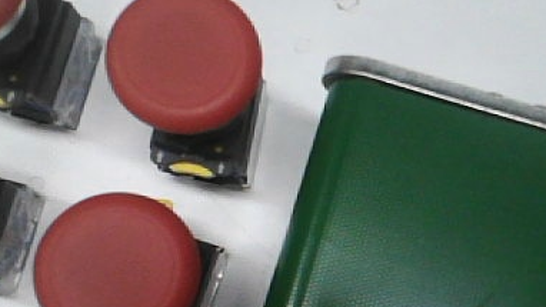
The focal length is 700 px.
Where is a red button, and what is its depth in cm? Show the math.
Location: (182, 43)
Edges: (107, 59), (260, 59)
Apparent size = 260 - 107 = 153 px
Physical size ≈ 3.7 cm
Depth = focal length · physical size / apparent size = 700 · 3.7 / 153 = 16.9 cm
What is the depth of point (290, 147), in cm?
24.9
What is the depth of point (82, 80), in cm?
23.8
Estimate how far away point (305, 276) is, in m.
0.174
